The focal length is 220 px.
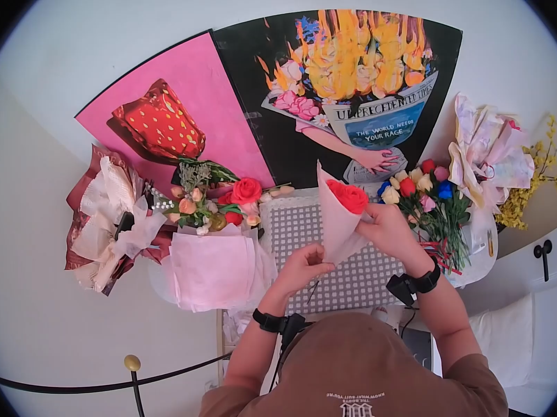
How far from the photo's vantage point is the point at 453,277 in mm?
463

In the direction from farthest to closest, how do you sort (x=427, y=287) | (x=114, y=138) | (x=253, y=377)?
(x=114, y=138)
(x=253, y=377)
(x=427, y=287)

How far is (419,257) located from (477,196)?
0.293 metres

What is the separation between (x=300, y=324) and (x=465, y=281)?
21.02 inches

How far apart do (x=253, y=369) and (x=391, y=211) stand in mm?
401

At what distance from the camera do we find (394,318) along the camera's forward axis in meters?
1.055

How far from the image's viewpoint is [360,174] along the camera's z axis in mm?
630

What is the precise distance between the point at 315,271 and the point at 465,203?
0.515 metres

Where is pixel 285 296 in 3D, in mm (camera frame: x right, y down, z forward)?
(15, 180, 413)

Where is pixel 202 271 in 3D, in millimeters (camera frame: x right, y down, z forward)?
(-241, 196, 628)

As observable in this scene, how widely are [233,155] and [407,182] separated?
502 mm

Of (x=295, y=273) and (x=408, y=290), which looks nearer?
(x=408, y=290)

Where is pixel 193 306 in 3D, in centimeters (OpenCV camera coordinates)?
(-26.3, 30.0, 57.1)

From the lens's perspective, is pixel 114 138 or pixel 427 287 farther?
pixel 114 138

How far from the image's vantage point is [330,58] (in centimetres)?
30.3

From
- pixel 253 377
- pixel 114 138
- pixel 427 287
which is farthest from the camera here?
pixel 114 138

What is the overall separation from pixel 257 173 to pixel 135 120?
0.386 meters

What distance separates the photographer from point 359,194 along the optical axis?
0.316m

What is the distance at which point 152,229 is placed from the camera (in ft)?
1.554

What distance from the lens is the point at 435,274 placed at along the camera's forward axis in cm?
28.3

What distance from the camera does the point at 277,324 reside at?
396 mm

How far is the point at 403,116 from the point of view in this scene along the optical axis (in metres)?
0.404

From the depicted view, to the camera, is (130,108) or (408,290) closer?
(408,290)
